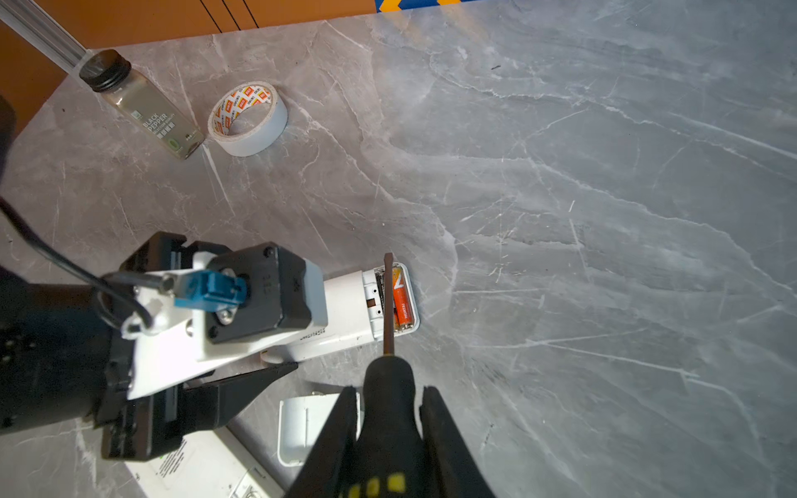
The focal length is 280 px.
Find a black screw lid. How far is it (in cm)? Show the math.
Position in the image: (106, 69)
Opposite edges: (89, 86), (120, 55)
Size in pixels = √((120 - 89)² + (86 - 55)²) = 44 px
Real size ≈ 4.1 cm
Distance = focal length × real size / size in pixels = 280 × 4.1 / 44 = 26.1 cm
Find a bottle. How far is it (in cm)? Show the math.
Position in the image: (125, 89)
Opposite edges: (130, 118), (156, 87)
Size in pixels = √((156 - 130)² + (118 - 87)²) = 40 px
Real size ≈ 4.2 cm
Distance = focal length × real size / size in pixels = 280 × 4.2 / 40 = 29.4 cm
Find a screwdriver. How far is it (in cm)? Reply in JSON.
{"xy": [388, 459], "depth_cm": 6.4}
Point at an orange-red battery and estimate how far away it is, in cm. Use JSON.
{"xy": [408, 320], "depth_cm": 21.5}
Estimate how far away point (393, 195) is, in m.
0.275
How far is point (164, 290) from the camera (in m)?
0.085
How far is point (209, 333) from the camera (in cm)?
10.0
